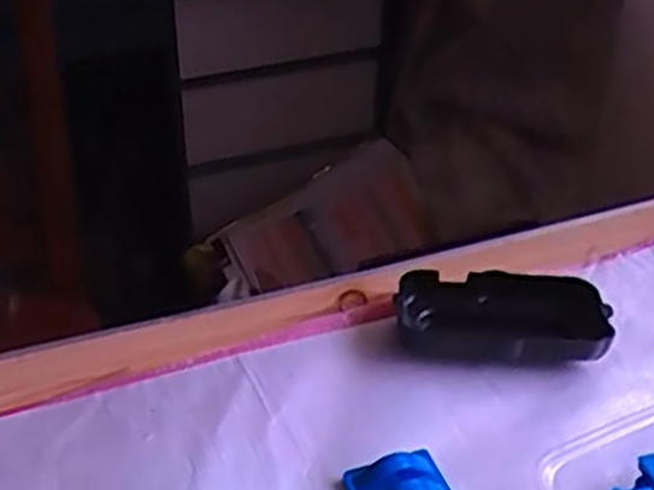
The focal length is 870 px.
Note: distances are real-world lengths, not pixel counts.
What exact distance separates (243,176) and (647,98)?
0.590 meters

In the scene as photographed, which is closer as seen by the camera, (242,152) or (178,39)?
(178,39)

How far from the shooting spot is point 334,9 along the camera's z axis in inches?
47.05

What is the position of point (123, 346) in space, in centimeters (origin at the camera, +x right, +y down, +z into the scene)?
(-11.3, 5.6, 47.9)

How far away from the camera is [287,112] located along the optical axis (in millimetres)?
1272

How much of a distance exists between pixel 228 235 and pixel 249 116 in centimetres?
18.4

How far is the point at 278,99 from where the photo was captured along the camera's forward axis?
4.104ft

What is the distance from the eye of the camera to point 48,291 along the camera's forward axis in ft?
3.396

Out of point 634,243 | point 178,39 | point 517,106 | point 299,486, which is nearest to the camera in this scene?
point 299,486

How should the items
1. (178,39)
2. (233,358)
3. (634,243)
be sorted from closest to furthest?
(233,358) < (634,243) < (178,39)

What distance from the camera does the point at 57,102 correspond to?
1.259 metres

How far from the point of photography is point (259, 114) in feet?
4.131

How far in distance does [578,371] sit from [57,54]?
2.905 ft

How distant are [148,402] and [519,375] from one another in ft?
0.642

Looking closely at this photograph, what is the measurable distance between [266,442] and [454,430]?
0.094 m

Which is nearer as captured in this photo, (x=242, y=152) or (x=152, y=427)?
(x=152, y=427)

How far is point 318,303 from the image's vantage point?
51.3 cm

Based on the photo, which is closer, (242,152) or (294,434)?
(294,434)

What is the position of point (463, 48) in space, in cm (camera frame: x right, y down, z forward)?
(20.4, -29.6, 131.3)

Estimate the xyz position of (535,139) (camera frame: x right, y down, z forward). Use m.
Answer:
(0.298, -0.153, 1.271)

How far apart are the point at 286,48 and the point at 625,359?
82.2cm

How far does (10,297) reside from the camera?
1.014 metres

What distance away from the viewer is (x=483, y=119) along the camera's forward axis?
1.293 metres
